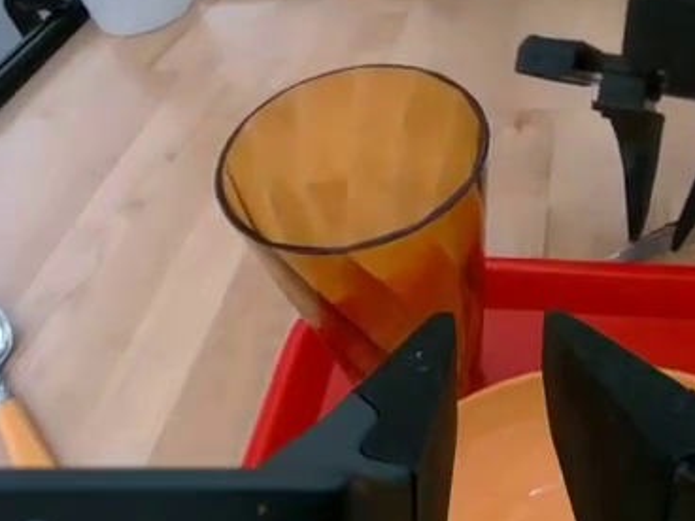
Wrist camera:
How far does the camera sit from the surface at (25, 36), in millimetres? 632 millimetres
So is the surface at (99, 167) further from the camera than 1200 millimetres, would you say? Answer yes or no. no
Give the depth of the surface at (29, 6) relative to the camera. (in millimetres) 661 millimetres
